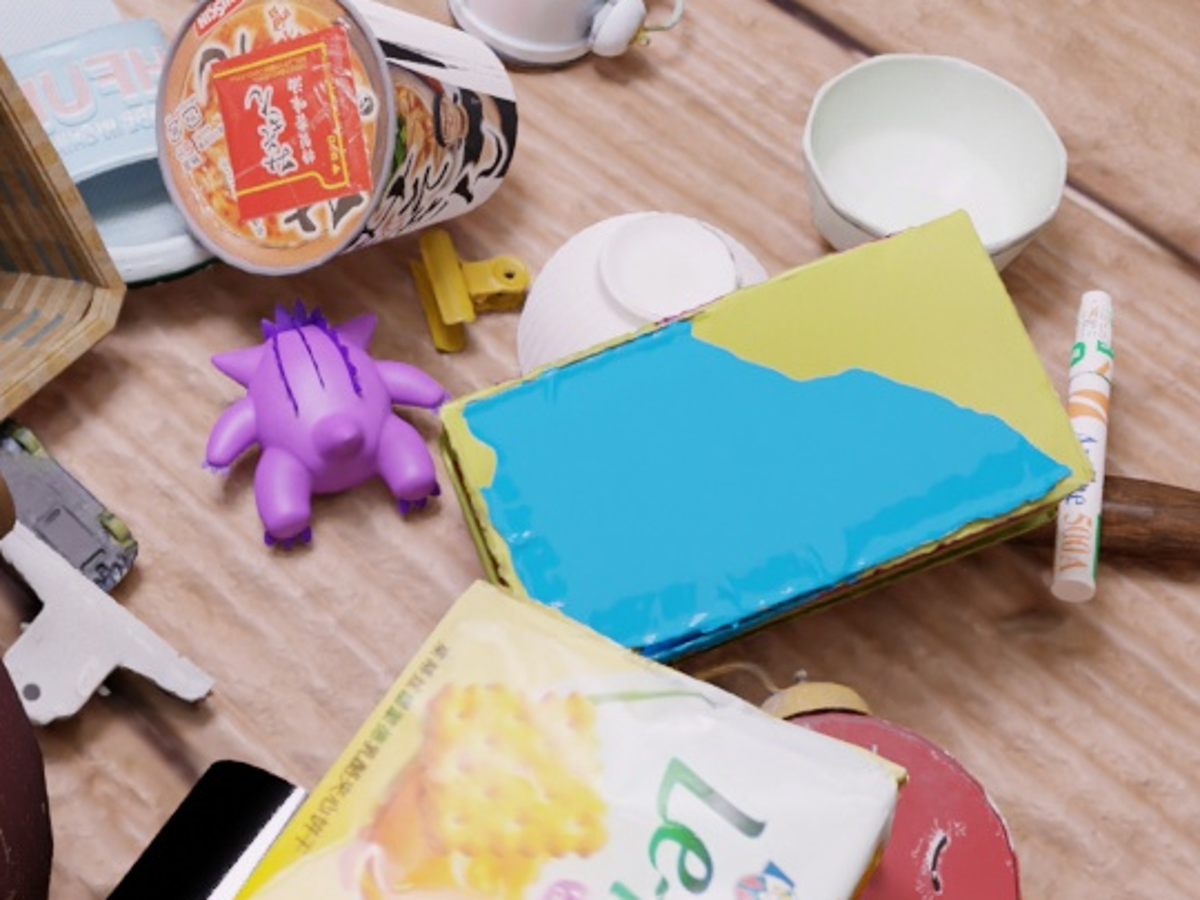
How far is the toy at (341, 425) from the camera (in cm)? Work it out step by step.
Opposite edges: (204, 463), (435, 464)
Real size ≈ 9.4 cm
Size in the image = √((435 − 204)² + (464 − 463)²) = 231 px
Focal length ≈ 2040 px
Distance from the camera = focal length × real size / size in the image = 2040 × 9.4 / 231 = 83.0 cm
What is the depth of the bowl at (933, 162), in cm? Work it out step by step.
Opposite edges: (803, 157), (1068, 157)
Real size ≈ 11.9 cm
Size in the image = 1068 − 803 = 265 px
Distance from the camera = focal length × real size / size in the image = 2040 × 11.9 / 265 = 91.6 cm
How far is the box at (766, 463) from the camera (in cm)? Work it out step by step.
Opposite edges: (480, 559), (1036, 351)
Real size ≈ 22.6 cm
Size in the image = √((1036 − 480)² + (559 − 351)²) = 594 px
Distance from the camera = focal length × real size / size in the image = 2040 × 22.6 / 594 = 77.6 cm
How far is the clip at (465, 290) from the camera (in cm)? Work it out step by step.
Opposite edges: (445, 228), (445, 353)
Real size ≈ 5.5 cm
Size in the image = 353 − 228 = 125 px
Distance from the camera = focal length × real size / size in the image = 2040 × 5.5 / 125 = 89.8 cm
